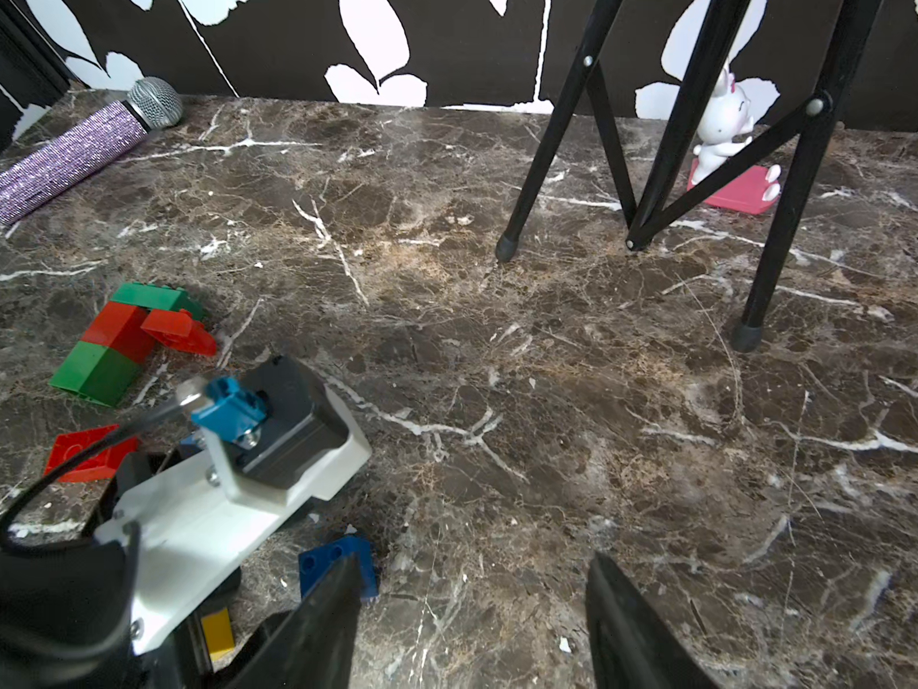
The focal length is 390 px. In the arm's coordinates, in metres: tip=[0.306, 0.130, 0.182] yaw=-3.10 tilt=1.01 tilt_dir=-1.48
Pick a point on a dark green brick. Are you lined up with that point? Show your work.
Dark green brick: pixel (98, 374)
Spot straight below the gripper: (490, 594)
Offset right in the picture ≈ -0.311 m
Offset up in the picture ≈ 0.140 m
Picture right, in the arm's axes = (cos(yaw), sin(yaw)) = (cos(-3.10), sin(-3.10)) = (-0.999, -0.042)
Picture up, in the arm's axes = (-sin(yaw), cos(yaw)) = (0.042, -0.999)
Move = offset right × picture right + offset up × picture up = -0.311 × (-0.999, -0.042) + 0.140 × (0.042, -0.999) = (0.317, -0.127) m
Goal = tip + move = (0.306, 0.130) + (0.317, -0.127) = (0.623, 0.003) m
Length of the move = √(0.317² + (-0.127)²) = 0.341 m
Lined up (within 0.02 m)? 0.341 ≥ 0.02, so no
